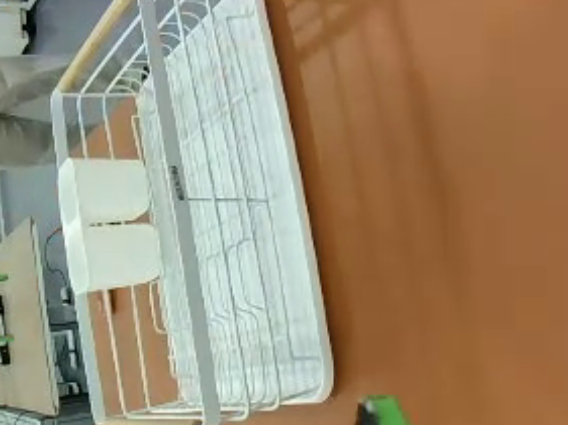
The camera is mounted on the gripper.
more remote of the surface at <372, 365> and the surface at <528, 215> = the surface at <372, 365>
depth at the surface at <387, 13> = 587 mm
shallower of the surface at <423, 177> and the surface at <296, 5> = the surface at <423, 177>
